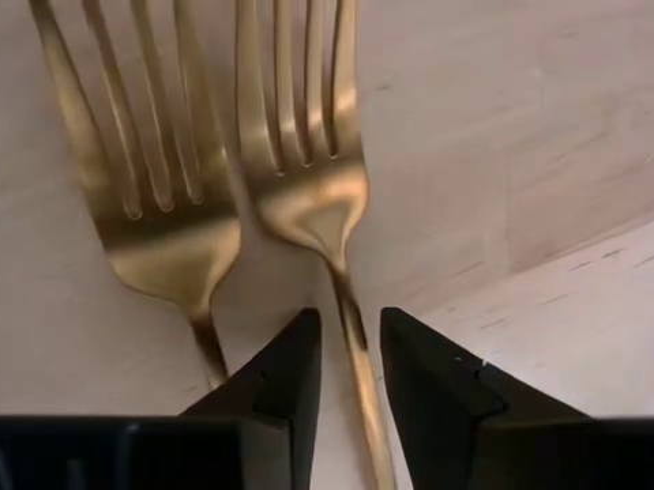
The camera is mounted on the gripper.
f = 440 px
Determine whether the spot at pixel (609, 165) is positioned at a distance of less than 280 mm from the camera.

Yes.

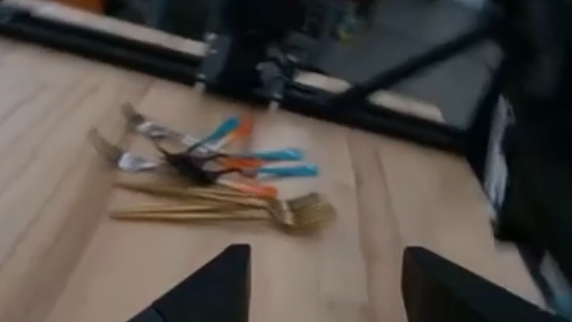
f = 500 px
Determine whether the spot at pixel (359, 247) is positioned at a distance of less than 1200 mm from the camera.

Yes.

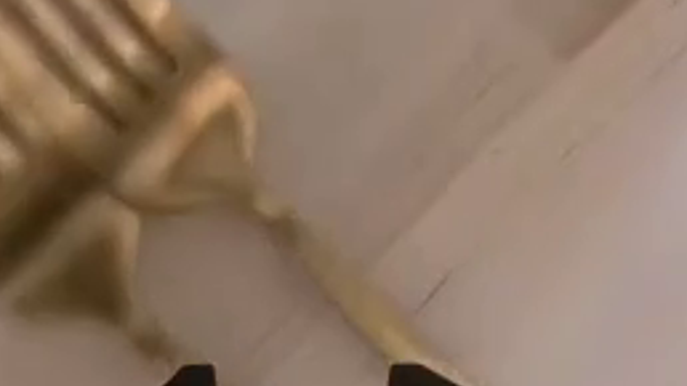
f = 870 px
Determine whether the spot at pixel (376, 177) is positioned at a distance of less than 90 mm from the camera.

No.

